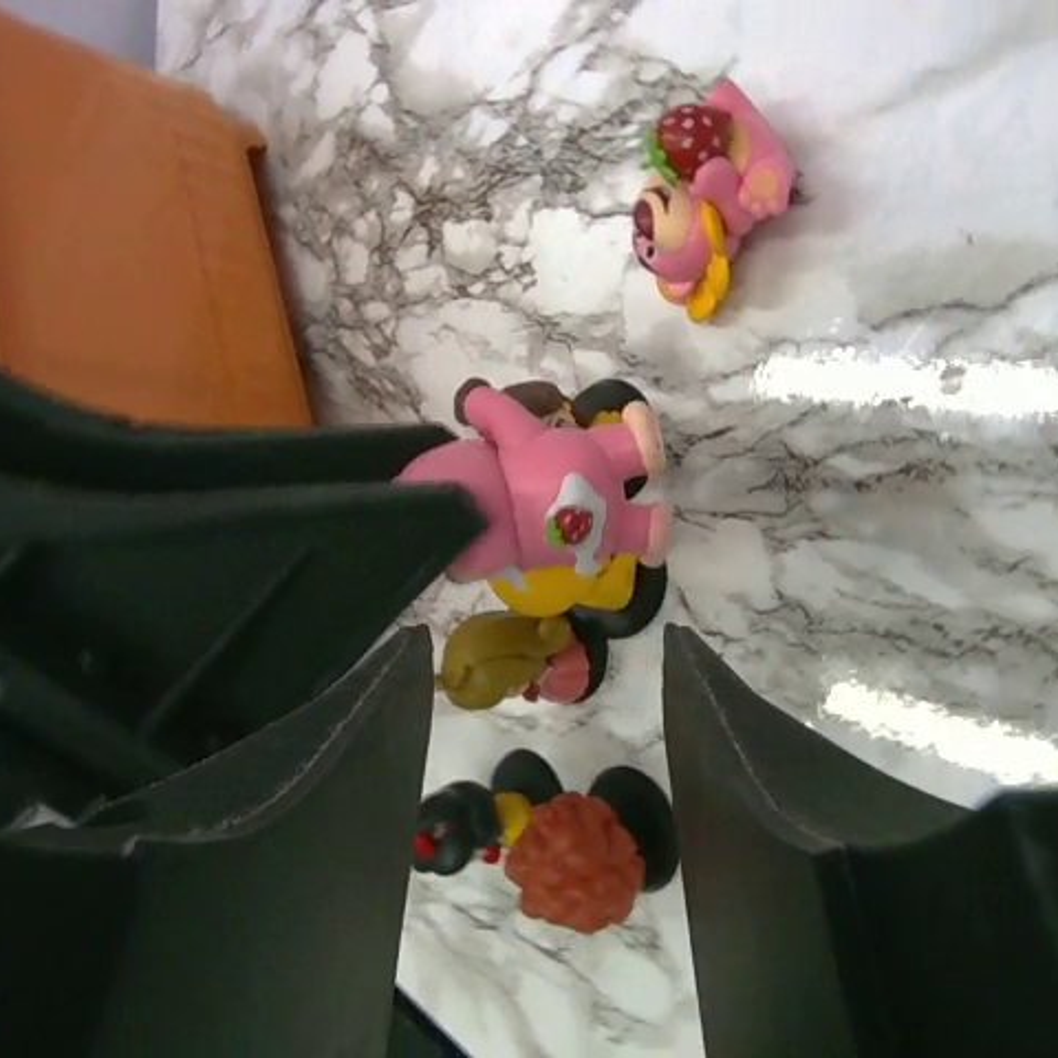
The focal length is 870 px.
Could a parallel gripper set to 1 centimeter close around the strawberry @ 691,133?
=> no
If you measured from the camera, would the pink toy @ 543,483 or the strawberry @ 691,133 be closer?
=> pink toy
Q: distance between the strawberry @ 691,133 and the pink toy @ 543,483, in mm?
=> 120
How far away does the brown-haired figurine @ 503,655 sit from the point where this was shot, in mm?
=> 300
